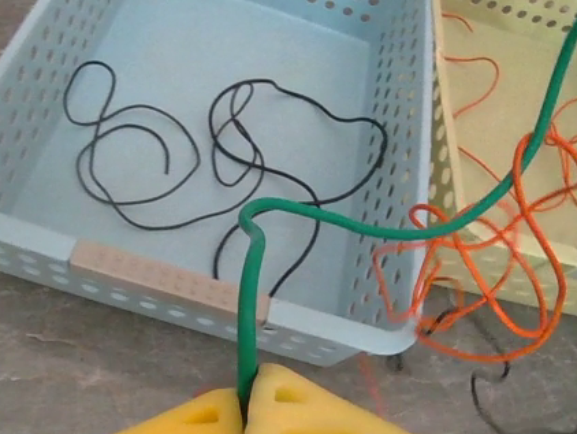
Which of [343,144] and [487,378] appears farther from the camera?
[343,144]

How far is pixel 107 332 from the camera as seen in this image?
27.0 centimetres

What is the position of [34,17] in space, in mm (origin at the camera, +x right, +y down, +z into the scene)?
(-122, -96, 246)

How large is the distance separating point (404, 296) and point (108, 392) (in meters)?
0.148

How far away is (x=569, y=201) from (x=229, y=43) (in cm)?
27.4

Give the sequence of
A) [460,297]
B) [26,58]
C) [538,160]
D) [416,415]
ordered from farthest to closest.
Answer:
[538,160], [460,297], [416,415], [26,58]

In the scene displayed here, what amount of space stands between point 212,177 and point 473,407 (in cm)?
20.0

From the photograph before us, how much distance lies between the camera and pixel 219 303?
0.208 metres

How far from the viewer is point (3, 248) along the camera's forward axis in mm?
229

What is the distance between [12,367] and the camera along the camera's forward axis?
24.9cm

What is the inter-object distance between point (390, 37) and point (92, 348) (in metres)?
0.291

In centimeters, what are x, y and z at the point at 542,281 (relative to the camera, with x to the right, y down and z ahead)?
(14.1, 3.6, 31.4)

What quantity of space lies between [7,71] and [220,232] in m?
0.142

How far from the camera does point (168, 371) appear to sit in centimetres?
27.1

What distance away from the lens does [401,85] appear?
33.8 cm

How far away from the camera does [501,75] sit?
459mm

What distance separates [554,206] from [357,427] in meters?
0.374

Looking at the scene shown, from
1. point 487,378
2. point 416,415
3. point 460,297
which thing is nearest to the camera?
point 416,415

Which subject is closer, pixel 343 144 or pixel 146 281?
pixel 146 281

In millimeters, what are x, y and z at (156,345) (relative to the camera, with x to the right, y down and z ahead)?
(-68, 67, 275)

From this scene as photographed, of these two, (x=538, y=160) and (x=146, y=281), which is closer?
(x=146, y=281)

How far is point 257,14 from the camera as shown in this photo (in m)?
0.411

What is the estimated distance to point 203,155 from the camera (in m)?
0.336
